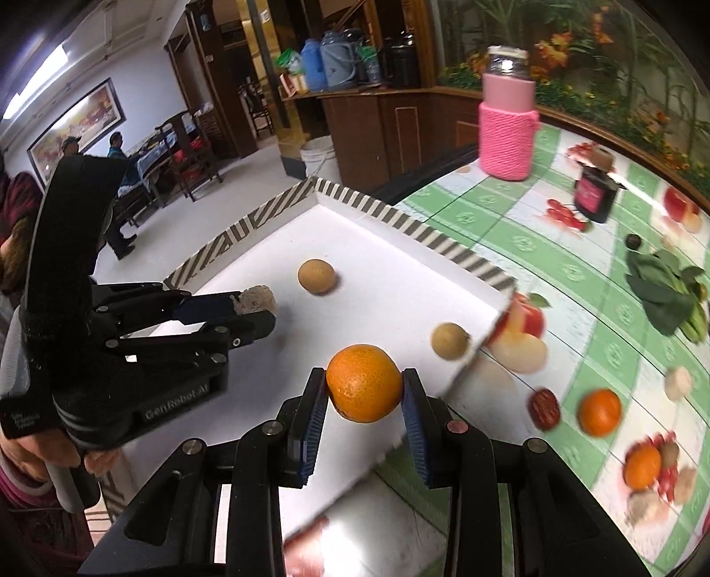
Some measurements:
Query: Estimate depth: the point at column 189, row 381. Give it in metres. Roughly is fine. Leave out the unit.
Result: 0.09
Query: Tell me how far it is between the point at column 286, row 386 and the point at column 499, row 225. Give it in metres. Roughly is fine. Leave out the unit.
Result: 0.25
Query: Which object has the greater depth, the point at column 499, row 225 or the point at column 509, row 183?
Result: point at column 509, row 183
